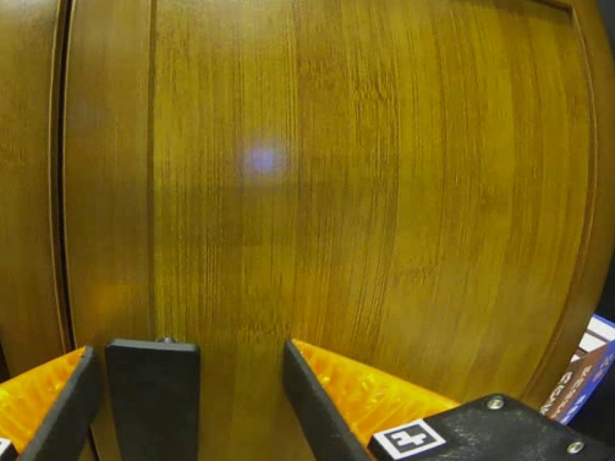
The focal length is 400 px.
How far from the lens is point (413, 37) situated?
13.4 centimetres

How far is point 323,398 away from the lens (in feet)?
0.37

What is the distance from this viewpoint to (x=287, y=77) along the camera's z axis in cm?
12.8

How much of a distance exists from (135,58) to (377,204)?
107 millimetres

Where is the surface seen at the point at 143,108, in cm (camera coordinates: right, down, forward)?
(-5.4, -4.7, 11.7)

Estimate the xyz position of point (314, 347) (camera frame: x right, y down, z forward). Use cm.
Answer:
(0.6, 5.2, 14.8)

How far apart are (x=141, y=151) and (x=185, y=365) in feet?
0.28

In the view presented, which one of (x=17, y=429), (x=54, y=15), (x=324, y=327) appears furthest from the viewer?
(x=324, y=327)

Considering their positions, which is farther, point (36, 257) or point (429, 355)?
point (429, 355)

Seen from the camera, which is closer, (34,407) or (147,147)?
(34,407)

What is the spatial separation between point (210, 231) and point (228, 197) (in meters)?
0.01

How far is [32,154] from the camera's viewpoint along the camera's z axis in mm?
111

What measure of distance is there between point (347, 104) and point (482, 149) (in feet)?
0.21

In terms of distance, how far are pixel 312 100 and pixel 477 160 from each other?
76 mm

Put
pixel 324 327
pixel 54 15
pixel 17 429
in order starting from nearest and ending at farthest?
pixel 17 429
pixel 54 15
pixel 324 327

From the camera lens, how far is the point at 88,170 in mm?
118

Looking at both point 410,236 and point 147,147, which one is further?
point 410,236

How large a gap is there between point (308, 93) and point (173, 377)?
0.12m

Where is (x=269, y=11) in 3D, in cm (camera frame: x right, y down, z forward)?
(-0.8, -8.8, 12.0)

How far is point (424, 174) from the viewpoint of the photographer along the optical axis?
0.485ft

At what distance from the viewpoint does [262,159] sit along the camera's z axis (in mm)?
133

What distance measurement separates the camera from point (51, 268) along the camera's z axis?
0.12 metres

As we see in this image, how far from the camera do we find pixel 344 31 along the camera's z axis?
0.420 ft
